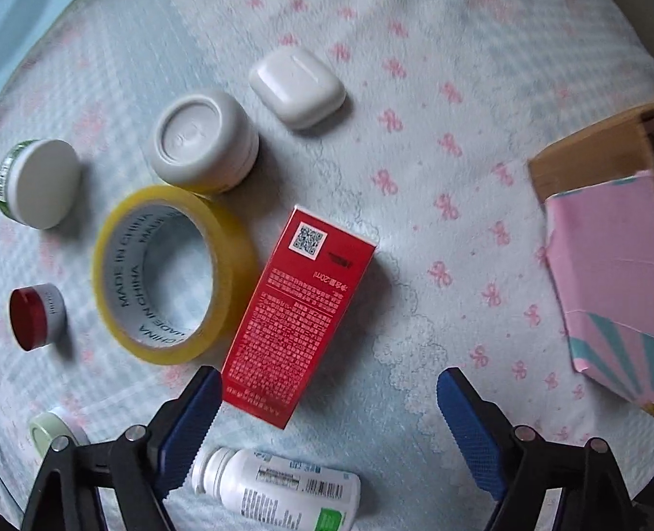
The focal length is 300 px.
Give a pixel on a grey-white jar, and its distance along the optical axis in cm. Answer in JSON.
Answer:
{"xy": [204, 140], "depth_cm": 12.5}

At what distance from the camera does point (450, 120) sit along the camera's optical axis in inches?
6.24

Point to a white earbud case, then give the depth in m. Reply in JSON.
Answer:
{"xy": [297, 87], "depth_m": 0.148}

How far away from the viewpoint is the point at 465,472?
0.168 meters

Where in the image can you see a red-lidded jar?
(37,317)

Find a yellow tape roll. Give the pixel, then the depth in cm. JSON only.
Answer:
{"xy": [170, 276], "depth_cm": 17.3}

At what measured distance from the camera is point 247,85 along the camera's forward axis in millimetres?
165

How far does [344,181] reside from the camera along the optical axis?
16.6 centimetres

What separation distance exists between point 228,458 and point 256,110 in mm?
225

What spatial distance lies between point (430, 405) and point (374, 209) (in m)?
0.129

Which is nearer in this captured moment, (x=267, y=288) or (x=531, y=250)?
(x=267, y=288)

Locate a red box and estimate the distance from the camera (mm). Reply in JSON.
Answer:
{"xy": [301, 312], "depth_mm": 131}

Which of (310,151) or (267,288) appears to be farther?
(310,151)

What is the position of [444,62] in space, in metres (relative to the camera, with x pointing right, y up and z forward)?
(0.078, 0.140, 0.155)

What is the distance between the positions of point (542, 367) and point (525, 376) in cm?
1.7

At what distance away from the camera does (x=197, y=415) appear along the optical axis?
7.9cm

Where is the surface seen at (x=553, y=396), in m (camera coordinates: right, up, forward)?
(0.177, -0.096, 0.164)

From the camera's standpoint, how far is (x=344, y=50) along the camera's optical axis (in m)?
0.159

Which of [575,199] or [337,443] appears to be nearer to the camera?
[575,199]

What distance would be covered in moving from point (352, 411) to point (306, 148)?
16.3 centimetres

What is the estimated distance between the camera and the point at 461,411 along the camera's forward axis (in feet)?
0.265

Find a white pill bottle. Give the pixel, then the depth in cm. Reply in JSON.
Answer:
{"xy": [279, 491], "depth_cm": 13.8}

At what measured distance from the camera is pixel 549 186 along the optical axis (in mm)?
133
